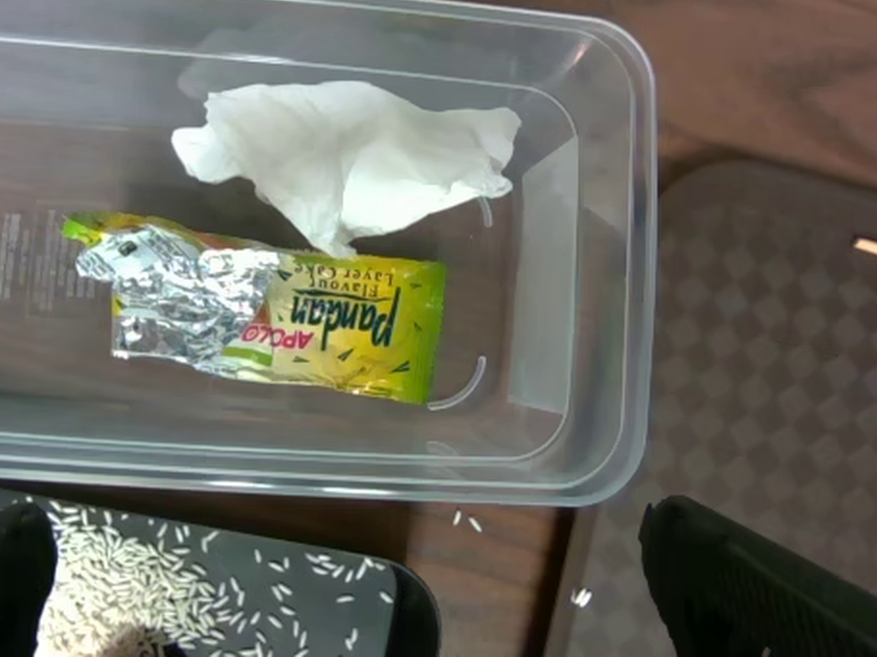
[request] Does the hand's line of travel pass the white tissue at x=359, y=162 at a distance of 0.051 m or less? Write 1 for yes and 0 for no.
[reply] 1
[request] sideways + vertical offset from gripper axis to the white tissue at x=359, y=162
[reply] right 0.003 m, up 0.025 m
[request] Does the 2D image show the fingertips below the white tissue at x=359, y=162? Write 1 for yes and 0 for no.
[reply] 1
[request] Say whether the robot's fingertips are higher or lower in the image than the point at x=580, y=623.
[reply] higher
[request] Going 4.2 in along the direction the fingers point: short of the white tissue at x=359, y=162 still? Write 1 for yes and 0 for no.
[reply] 1
